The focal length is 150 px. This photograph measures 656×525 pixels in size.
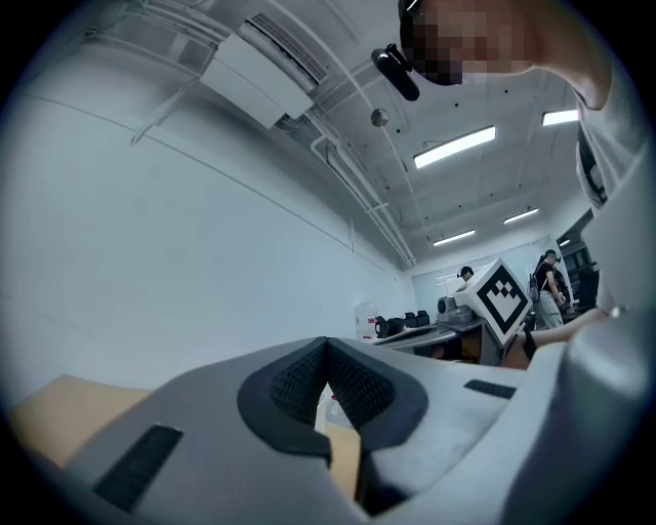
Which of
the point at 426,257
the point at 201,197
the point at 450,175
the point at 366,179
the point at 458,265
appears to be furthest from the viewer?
the point at 426,257

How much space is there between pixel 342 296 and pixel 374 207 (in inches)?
61.82

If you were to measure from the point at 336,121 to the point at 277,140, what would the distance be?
1.033 m

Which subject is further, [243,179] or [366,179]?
[366,179]

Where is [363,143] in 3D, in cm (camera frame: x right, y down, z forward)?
(62.5, -206.4, 227.0)

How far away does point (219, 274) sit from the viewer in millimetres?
842

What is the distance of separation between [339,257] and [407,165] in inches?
99.51

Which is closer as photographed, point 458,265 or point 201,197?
point 201,197

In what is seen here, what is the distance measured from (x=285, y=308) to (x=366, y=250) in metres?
2.158

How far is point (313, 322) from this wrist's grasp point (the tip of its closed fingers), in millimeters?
1354

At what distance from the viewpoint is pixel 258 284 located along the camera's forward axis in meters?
1.045

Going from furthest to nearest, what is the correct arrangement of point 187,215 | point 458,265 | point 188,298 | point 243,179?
1. point 458,265
2. point 243,179
3. point 187,215
4. point 188,298

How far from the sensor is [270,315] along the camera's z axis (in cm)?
104.4

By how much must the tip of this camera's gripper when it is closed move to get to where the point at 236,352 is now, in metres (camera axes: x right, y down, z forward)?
(-0.556, 0.493, 0.665)

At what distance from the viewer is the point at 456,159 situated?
2357 mm

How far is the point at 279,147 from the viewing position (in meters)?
1.653

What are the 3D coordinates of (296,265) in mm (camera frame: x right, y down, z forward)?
(-280, 32, 1395)

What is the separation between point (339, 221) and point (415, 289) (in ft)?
14.805

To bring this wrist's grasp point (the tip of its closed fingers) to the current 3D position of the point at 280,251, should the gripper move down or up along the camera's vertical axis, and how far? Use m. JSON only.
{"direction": "up", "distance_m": 0.137}

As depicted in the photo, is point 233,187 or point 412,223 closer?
point 233,187

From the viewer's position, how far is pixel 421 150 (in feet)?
7.568

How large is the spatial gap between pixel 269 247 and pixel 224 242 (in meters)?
0.353

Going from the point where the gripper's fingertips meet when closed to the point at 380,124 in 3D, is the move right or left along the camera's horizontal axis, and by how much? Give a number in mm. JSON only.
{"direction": "right", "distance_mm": 547}

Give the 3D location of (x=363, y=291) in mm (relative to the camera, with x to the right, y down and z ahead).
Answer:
(557, 468, 2338)

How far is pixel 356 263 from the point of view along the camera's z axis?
2.421 meters

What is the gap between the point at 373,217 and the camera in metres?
2.693

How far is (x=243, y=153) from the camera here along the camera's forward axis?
1184 mm
